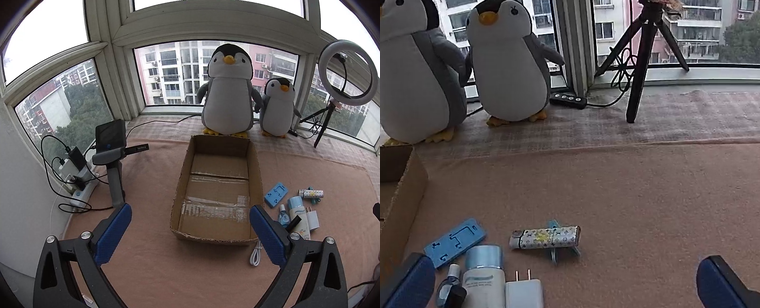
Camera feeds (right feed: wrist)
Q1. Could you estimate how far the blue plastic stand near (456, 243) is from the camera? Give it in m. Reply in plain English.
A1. The camera sees the blue plastic stand near (456, 243) at a depth of 0.348 meters.

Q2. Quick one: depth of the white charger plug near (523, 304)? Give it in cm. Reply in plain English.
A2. Measured from the camera, the white charger plug near (523, 304) is 26.8 centimeters away.

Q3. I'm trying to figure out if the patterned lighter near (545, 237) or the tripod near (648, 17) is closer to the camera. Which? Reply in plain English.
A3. Looking at the patterned lighter near (545, 237) and the tripod near (648, 17), what sits nearer the lens is the patterned lighter.

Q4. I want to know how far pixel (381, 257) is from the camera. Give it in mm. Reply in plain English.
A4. Pixel (381, 257) lies at roughly 287 millimeters from the camera.

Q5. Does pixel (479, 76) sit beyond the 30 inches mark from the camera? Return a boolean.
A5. false

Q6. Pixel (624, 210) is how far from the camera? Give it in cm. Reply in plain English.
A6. Along the camera's viewing axis, pixel (624, 210) is 37.0 centimeters out.

